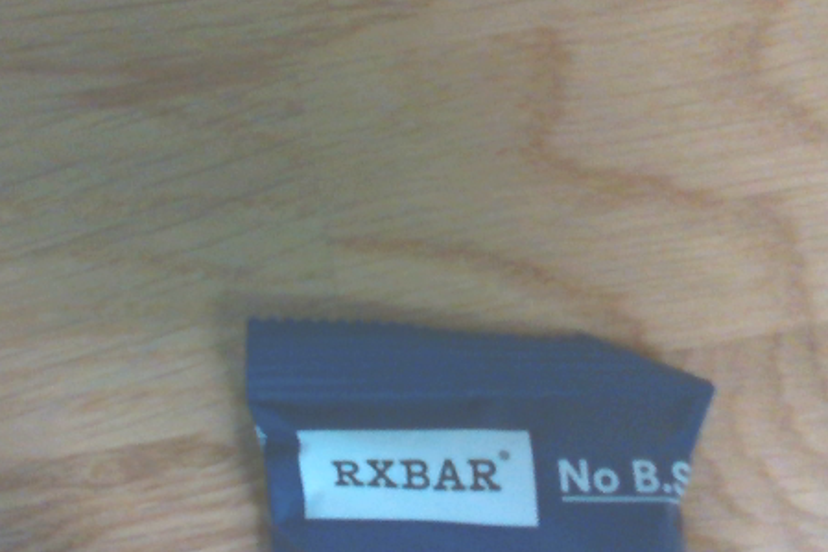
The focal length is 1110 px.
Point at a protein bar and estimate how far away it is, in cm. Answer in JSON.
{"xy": [485, 532], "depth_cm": 16.8}
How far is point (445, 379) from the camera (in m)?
0.175
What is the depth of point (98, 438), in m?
0.185
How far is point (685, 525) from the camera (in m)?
0.182
